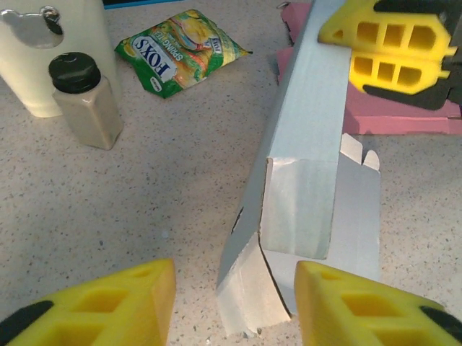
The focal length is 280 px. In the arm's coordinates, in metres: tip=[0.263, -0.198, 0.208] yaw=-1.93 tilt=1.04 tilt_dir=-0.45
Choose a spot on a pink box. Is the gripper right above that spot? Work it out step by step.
Pink box: pixel (369, 114)
Going straight down, the gripper lands at: (203, 321)
Offset right in the picture ≈ 0.218 m
Offset up in the picture ≈ 0.264 m
Picture right, in the arm's axes = (cos(yaw), sin(yaw)) = (cos(-1.93), sin(-1.93)) = (-0.352, -0.936)
Picture up, in the arm's axes = (-sin(yaw), cos(yaw)) = (0.936, -0.352)
Move = offset right × picture right + offset up × picture up = 0.218 × (-0.352, -0.936) + 0.264 × (0.936, -0.352) = (0.170, -0.297) m
Goal = tip + move = (0.263, -0.198) + (0.170, -0.297) = (0.433, -0.495) m
Length of the move = √(0.170² + (-0.297)²) = 0.342 m
Lined up (within 0.02 m)? 0.342 ≥ 0.02, so no
